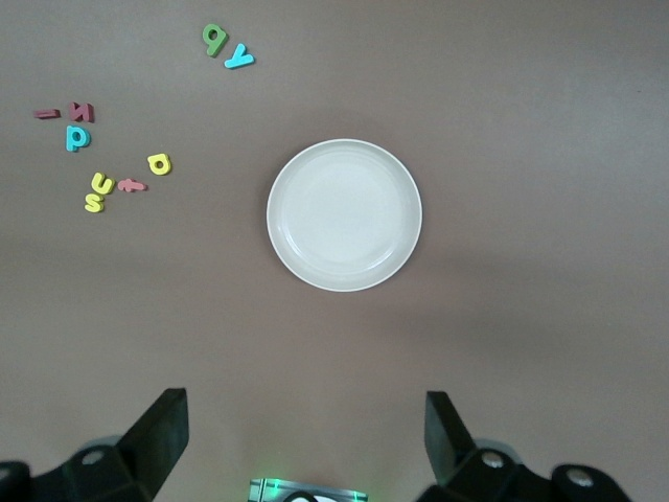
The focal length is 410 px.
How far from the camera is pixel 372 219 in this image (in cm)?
53.7

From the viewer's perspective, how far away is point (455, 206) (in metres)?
0.539

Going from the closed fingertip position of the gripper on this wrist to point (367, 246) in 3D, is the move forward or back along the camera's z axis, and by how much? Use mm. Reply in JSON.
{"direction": "forward", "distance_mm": 383}

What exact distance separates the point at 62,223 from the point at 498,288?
23.95 inches

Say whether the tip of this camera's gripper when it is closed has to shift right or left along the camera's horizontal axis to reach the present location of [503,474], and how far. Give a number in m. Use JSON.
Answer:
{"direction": "right", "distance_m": 0.052}

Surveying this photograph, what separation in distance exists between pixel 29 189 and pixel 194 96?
259 mm

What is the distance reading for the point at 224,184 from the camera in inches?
20.93

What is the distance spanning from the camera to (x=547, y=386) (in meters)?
0.611

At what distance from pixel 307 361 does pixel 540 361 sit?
348 millimetres

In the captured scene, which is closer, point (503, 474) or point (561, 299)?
point (503, 474)

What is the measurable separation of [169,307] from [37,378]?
246mm

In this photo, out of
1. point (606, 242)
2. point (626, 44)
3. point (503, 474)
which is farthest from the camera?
point (606, 242)

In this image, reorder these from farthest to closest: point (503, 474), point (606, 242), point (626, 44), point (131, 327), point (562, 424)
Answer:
point (562, 424), point (131, 327), point (606, 242), point (626, 44), point (503, 474)

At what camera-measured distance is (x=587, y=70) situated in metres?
0.494

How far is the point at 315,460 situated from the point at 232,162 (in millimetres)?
482

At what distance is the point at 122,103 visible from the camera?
1.649ft

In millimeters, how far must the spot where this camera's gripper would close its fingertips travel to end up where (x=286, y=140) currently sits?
410

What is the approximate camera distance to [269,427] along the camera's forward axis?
63.5 cm

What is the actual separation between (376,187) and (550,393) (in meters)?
0.417

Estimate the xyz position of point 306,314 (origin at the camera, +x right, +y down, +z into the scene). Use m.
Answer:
(-0.043, 0.088, 0.582)

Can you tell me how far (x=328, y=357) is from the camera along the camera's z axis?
0.600 m

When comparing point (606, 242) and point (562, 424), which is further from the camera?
point (562, 424)

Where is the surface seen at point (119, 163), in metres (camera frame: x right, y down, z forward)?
(-0.283, -0.116, 0.524)

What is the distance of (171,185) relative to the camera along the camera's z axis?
53.2cm

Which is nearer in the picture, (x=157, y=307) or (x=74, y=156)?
(x=74, y=156)

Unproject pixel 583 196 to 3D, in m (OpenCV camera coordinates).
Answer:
(0.329, -0.075, 0.535)

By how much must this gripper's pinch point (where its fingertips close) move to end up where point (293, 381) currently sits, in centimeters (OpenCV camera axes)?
(-5.6, 13.5, 44.7)
